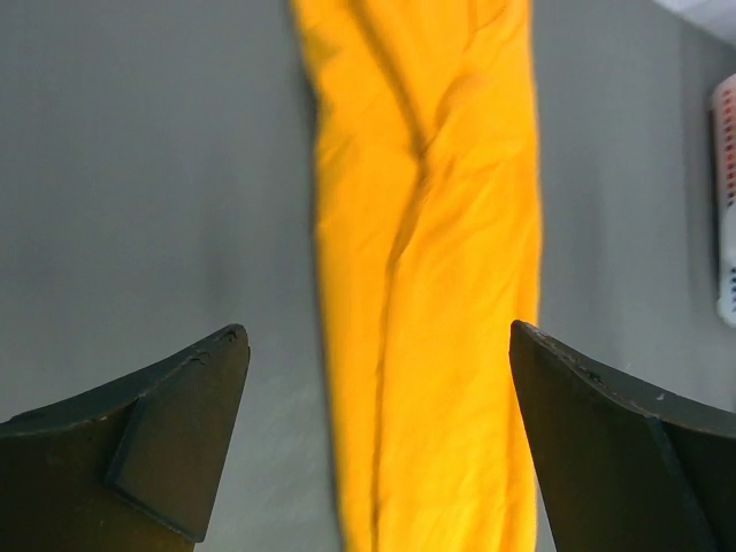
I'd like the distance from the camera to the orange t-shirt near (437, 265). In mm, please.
about 290 millimetres
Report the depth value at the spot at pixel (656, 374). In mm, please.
about 438 millimetres
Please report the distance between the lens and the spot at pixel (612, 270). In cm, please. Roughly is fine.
about 41 centimetres
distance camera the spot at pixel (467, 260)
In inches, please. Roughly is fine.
about 12 inches
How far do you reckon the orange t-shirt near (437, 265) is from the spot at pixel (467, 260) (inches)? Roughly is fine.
about 1 inch
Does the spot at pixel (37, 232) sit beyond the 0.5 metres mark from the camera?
no
